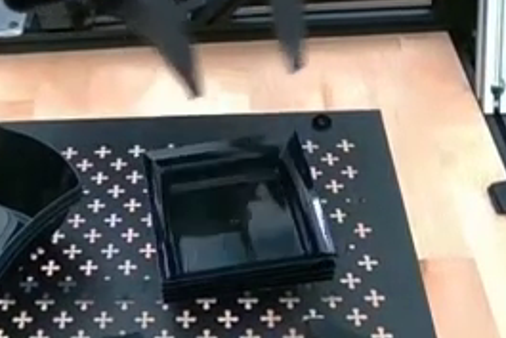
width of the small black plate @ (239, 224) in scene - 2.5 inches
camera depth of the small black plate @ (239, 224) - 9.2 inches
